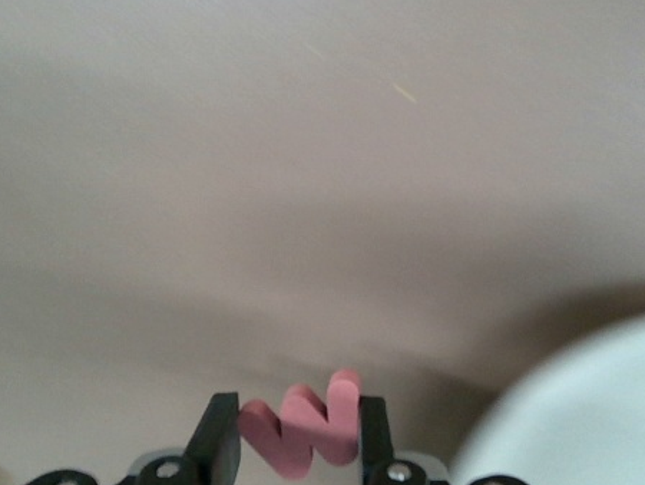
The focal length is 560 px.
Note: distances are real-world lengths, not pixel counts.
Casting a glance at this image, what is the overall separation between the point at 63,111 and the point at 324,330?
12.3cm

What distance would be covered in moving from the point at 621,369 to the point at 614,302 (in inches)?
0.97

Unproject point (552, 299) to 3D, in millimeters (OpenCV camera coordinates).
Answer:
(84, 21, 201)

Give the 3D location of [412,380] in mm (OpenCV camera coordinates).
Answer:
(34, 53, 212)

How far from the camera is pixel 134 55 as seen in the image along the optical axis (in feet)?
0.628

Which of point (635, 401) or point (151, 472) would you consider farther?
point (635, 401)

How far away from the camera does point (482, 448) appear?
0.188m

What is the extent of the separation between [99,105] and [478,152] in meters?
0.134

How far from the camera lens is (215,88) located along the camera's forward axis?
0.630 feet

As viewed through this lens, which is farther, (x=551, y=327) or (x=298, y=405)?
(x=551, y=327)

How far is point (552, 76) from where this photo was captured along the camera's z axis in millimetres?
183

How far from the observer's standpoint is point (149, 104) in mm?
195

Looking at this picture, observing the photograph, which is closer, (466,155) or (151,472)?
(151,472)

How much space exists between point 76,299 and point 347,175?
0.373 feet

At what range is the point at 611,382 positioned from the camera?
20.1cm

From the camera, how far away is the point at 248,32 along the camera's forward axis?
18.7 centimetres

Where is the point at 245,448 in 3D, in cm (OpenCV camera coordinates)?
(-3.1, 8.2, 22.5)

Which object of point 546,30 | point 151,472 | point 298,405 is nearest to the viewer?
point 151,472

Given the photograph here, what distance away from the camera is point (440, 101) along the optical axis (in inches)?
7.39

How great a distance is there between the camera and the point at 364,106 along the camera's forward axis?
0.190 meters

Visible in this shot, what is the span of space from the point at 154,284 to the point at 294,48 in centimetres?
10.1

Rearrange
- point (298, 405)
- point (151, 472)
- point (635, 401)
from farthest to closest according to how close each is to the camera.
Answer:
point (635, 401)
point (298, 405)
point (151, 472)

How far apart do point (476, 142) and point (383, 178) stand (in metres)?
0.034
